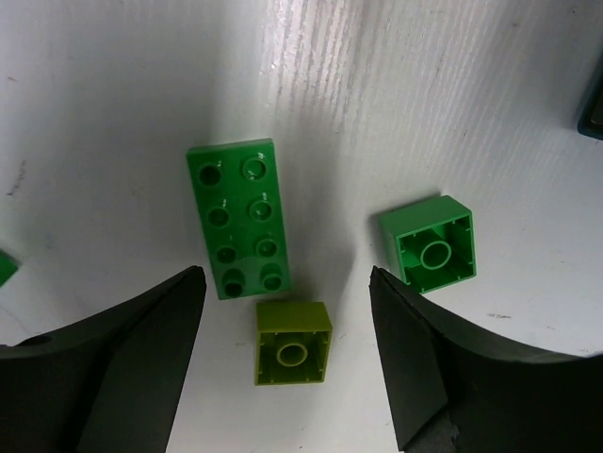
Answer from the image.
If the photo were mistakenly rotated 180 degrees and then flipped left-to-right, which side of centre would the green brick at (428,235) be on, right or left? Answer: right
If I exchange the positions of the green brick at (428,235) and the small dark green lego at (233,176), which way does the green brick at (428,235) travel in this photo, right or left? Answer: left
